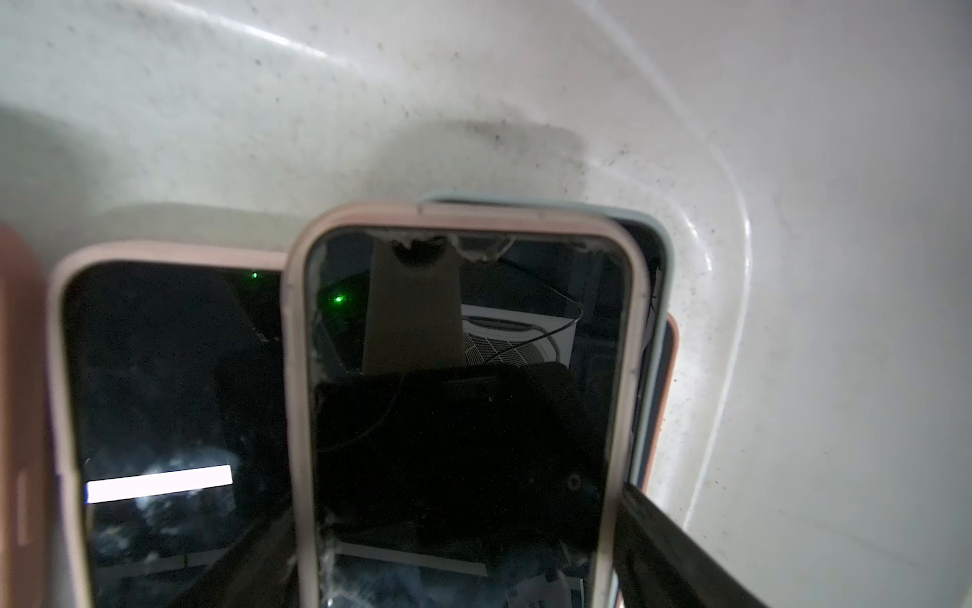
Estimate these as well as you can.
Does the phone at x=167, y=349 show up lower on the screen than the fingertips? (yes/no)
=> no
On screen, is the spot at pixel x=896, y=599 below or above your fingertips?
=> below
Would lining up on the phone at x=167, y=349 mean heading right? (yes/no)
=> no
